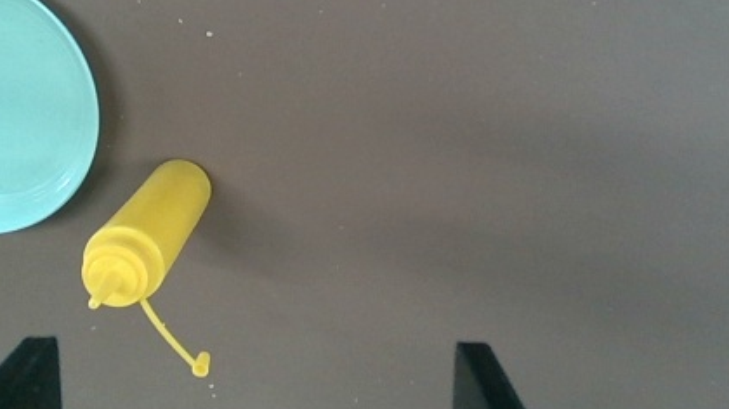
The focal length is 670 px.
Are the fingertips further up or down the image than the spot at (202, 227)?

down

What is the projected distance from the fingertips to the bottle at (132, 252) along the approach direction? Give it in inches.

8.1 inches

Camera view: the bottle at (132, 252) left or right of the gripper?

left

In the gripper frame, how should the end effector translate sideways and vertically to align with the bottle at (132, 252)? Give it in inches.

left by 3.3 inches, then down by 1.7 inches

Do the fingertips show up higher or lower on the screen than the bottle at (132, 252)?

lower

